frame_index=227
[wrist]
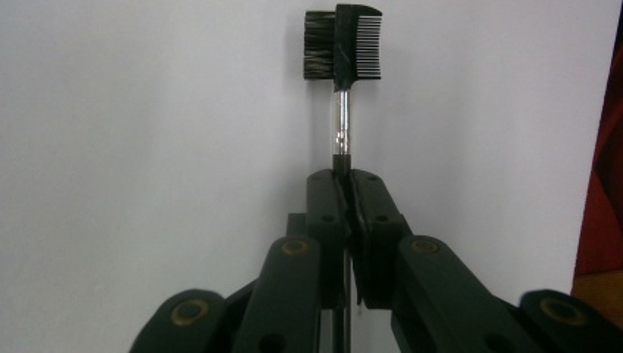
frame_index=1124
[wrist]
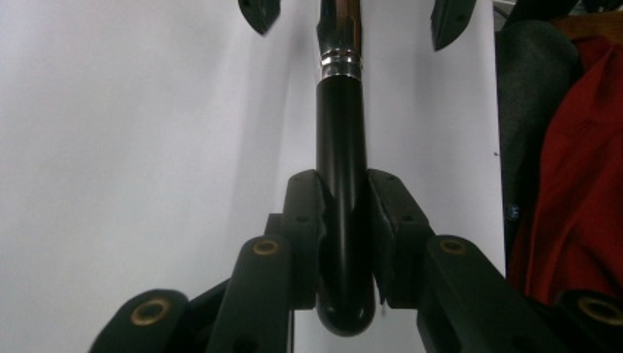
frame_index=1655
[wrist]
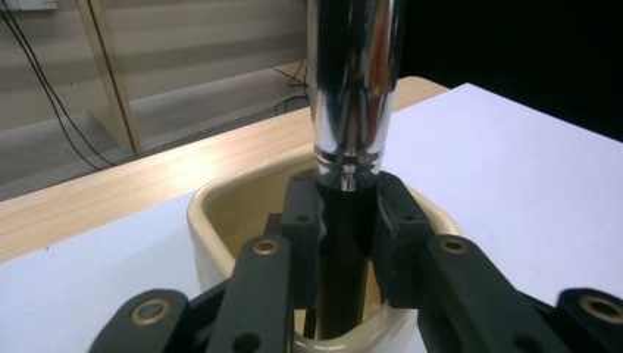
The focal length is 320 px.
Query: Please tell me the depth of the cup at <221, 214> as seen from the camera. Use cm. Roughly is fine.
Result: 13 cm
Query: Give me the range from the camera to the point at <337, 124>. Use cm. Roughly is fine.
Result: 8 cm
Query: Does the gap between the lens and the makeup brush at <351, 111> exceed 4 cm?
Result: yes
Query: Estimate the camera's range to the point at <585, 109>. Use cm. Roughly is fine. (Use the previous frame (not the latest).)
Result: 21 cm
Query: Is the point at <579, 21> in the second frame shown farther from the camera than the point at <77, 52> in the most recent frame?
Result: no
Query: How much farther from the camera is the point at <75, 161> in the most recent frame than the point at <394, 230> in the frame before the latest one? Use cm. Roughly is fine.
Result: 119 cm
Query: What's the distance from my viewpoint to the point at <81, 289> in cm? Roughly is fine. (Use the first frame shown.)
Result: 10 cm
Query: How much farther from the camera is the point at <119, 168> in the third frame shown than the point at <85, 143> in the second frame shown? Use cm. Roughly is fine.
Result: 17 cm
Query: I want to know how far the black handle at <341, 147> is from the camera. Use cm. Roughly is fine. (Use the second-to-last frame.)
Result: 9 cm
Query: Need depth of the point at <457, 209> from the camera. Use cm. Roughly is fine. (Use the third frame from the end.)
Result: 12 cm
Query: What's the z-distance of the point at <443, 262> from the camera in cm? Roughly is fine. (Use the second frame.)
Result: 6 cm
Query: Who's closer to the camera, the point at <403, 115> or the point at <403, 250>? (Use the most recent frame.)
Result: the point at <403, 250>
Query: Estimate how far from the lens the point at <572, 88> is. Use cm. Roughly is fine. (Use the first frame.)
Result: 13 cm
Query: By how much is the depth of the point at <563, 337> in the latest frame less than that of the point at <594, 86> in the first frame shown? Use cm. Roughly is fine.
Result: 7 cm
